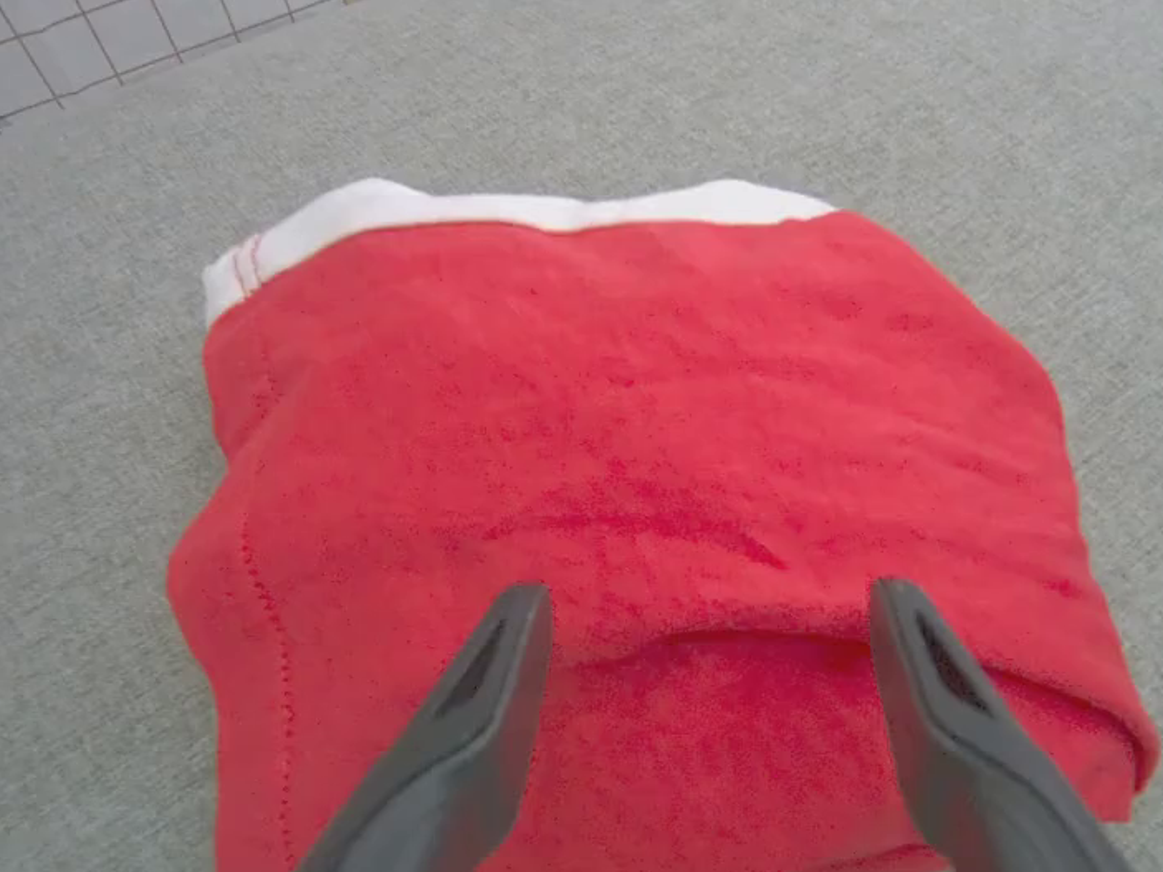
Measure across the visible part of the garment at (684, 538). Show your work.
True span ≈ 15.6 cm
Edge pixels: (179, 618), (1073, 478)
Span in the image = √((1073 − 179)² + (618 − 478)²) = 905 px
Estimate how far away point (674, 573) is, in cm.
11.2
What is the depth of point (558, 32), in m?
0.249
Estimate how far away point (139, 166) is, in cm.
21.0
